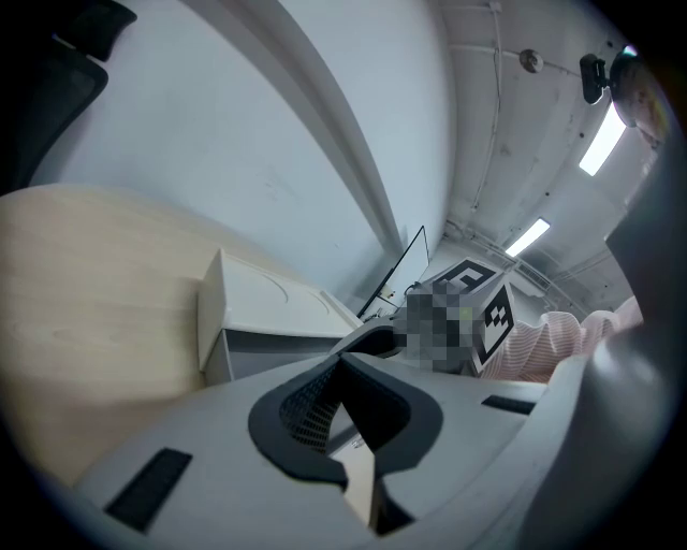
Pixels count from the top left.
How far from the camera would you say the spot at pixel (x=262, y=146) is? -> Approx. 54.1 cm.
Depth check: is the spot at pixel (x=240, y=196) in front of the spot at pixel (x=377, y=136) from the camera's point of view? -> Yes.
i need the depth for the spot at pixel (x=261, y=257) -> Approx. 63.0 cm.
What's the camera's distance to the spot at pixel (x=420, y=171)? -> Approx. 123.3 cm.
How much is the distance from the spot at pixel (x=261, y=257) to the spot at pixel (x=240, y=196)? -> Approx. 29.1 cm.
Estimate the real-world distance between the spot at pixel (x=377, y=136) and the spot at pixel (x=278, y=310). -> Approx. 97.7 cm.
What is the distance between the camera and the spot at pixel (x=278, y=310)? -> Approx. 19.4 cm.
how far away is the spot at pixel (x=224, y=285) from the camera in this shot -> Approx. 13.7 cm.
